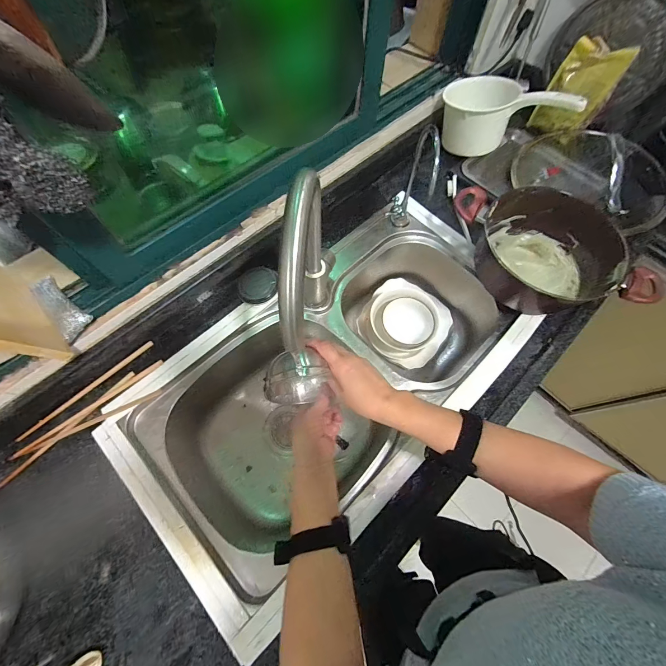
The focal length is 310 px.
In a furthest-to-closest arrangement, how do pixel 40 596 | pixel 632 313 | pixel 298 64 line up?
pixel 632 313
pixel 298 64
pixel 40 596

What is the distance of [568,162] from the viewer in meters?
0.756

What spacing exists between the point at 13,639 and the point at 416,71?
121.9 centimetres

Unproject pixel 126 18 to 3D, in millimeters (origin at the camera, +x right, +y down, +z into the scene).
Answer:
(-1049, -1594, 1579)

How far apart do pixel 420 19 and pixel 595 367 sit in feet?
3.863

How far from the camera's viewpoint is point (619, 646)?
0.580 ft

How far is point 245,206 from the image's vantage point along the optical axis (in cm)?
55.0

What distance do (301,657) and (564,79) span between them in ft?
3.563

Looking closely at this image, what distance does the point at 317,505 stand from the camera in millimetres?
362

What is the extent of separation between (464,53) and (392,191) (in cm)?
34.7

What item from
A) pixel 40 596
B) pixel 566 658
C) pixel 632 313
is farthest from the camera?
pixel 632 313

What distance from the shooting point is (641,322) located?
0.875m

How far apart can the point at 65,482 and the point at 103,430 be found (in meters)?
0.084

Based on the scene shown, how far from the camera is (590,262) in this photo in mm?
602

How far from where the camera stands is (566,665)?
0.616 ft

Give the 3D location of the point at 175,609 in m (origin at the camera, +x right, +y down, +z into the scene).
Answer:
(-0.209, 0.367, 0.413)

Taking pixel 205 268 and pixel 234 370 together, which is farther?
pixel 234 370

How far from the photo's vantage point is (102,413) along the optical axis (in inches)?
19.96

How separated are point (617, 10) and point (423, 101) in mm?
398

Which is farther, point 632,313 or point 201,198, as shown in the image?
point 632,313

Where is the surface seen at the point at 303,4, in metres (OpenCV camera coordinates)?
(-0.053, -0.586, 0.556)

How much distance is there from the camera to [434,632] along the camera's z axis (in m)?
0.359
